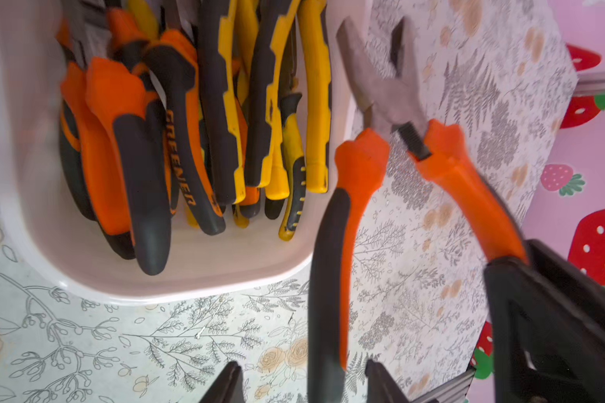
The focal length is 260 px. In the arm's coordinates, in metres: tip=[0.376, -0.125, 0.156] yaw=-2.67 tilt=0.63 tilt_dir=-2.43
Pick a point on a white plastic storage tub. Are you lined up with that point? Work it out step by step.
White plastic storage tub: at (242, 259)
Where the gripper would land if lowered vertically: (312, 371)
Offset right in the image ≈ 0.012 m (measured in the arm's xy plane; from this camera angle, the point appears left of the landing spot)
Offset up in the image ≈ -0.001 m
Image right, in the arm's axes = (cos(yaw), sin(yaw)) = (cos(-2.67), sin(-2.67)) = (-0.891, -0.454)
Image up, in the arm's axes = (-sin(yaw), cos(yaw)) = (0.454, -0.891)
Move = offset right × image right + offset up × image up = 0.012 × (-0.891, -0.454) + (-0.001) × (0.454, -0.891) = (-0.011, -0.005) m
New position = tip + move = (0.376, -0.125) + (-0.011, -0.005) = (0.365, -0.130) m
Length of the move = √((-0.011)² + (-0.005)²) = 0.012 m
Lined up (within 0.02 m)? 0.012 < 0.02, so yes
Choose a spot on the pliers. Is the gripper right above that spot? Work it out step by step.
Pliers: at (387, 98)
Where the gripper would land if lowered vertically: (312, 371)
Offset right in the image ≈ 0.058 m
Offset up in the image ≈ 0.090 m
Image right, in the arm's axes = (cos(yaw), sin(yaw)) = (cos(-2.67), sin(-2.67)) = (-0.891, -0.454)
Image up, in the arm's axes = (-sin(yaw), cos(yaw)) = (0.454, -0.891)
Move = offset right × image right + offset up × image up = 0.058 × (-0.891, -0.454) + 0.090 × (0.454, -0.891) = (-0.011, -0.107) m
New position = tip + move = (0.376, -0.125) + (-0.011, -0.107) = (0.365, -0.232) m
Length of the move = √((-0.011)² + (-0.107)²) = 0.108 m
Lined up (within 0.02 m)? 0.108 ≥ 0.02, so no
